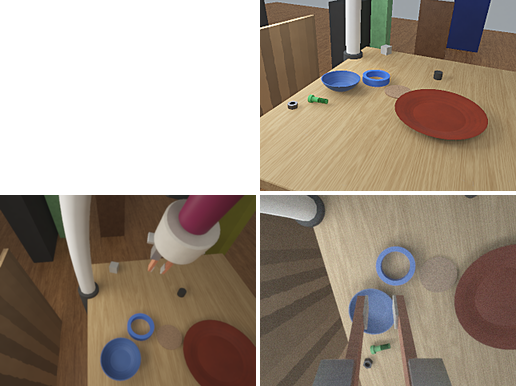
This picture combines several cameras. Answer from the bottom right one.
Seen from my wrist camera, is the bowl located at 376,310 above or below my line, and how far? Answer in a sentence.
I'd say 23.3 cm down.
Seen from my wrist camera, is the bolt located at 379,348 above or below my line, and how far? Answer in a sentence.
I'd say 33.0 cm down.
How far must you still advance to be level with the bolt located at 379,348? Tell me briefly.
20.9 cm in the pointing direction.
